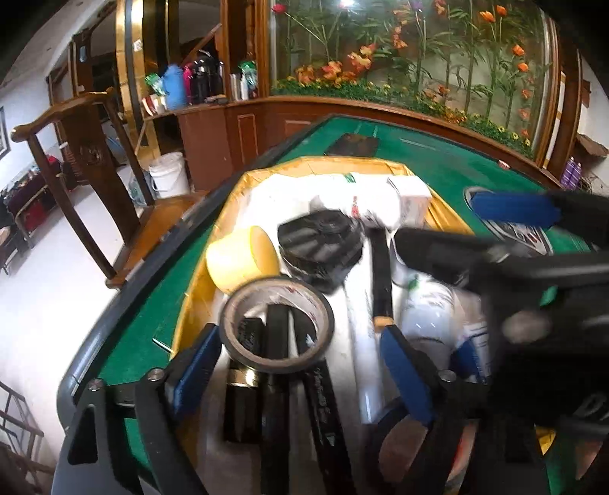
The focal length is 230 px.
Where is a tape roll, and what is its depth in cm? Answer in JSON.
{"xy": [286, 291], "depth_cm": 13.1}
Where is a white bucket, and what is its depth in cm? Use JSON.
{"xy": [168, 171], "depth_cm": 146.0}
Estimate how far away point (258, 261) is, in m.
0.132
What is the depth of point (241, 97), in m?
1.167
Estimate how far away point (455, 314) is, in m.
0.110
